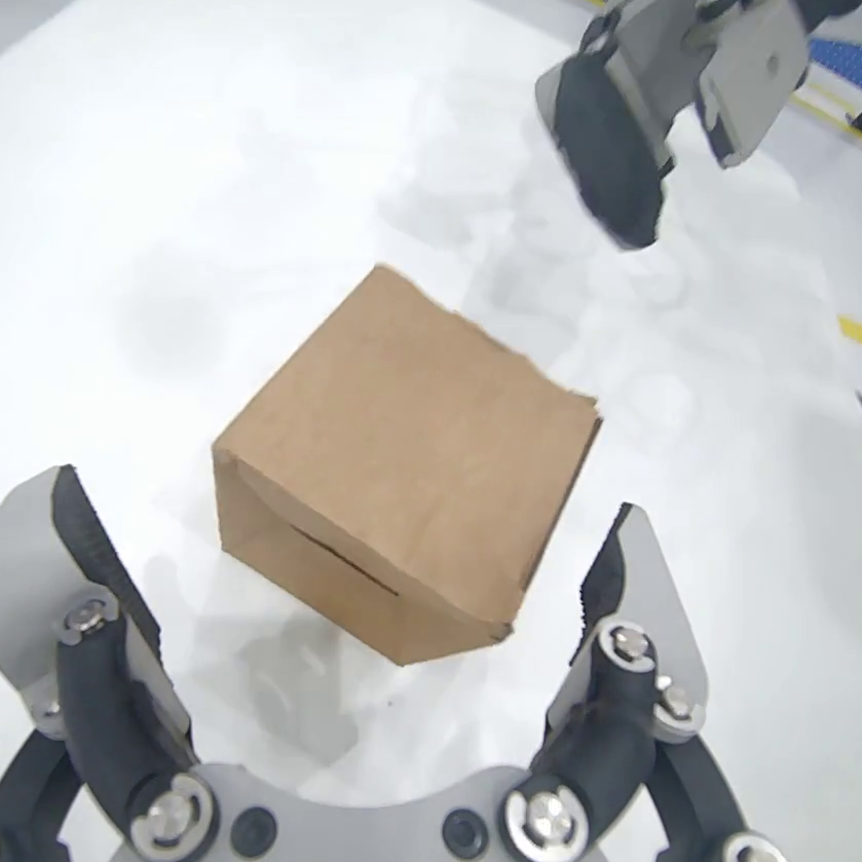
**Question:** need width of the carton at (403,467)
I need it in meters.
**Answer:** I'd put it at 0.078m.

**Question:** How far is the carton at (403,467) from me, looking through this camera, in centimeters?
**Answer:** 11.8cm.

